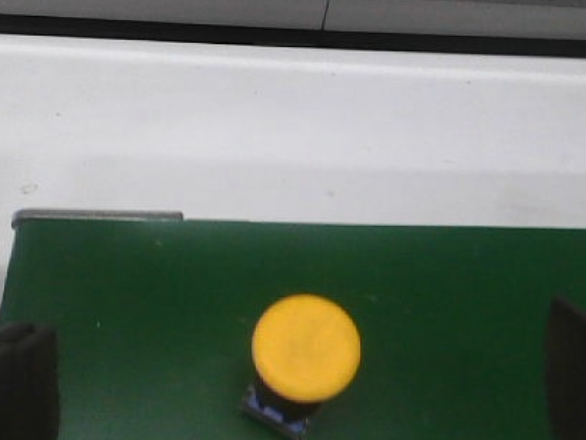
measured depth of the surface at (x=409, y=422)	31.3 centimetres
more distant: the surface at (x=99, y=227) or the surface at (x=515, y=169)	the surface at (x=515, y=169)
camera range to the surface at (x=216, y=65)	47.5 centimetres
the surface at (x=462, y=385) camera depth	32.3 centimetres
